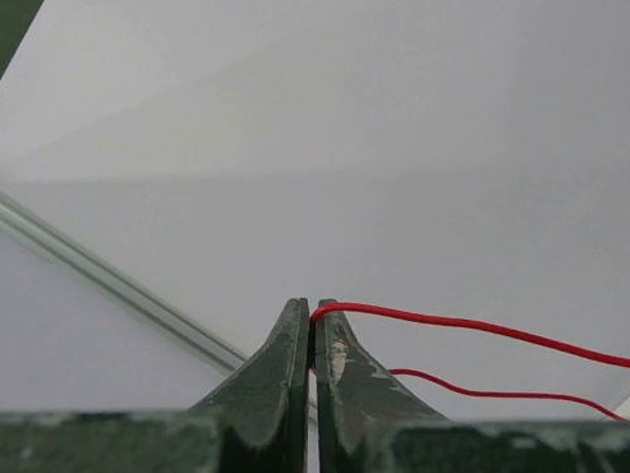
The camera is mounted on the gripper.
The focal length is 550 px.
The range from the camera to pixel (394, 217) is 72.9 centimeters.
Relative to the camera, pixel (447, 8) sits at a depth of 65.4 centimeters.
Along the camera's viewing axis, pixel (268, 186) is 72.6 centimeters out.
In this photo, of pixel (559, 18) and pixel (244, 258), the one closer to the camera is pixel (559, 18).
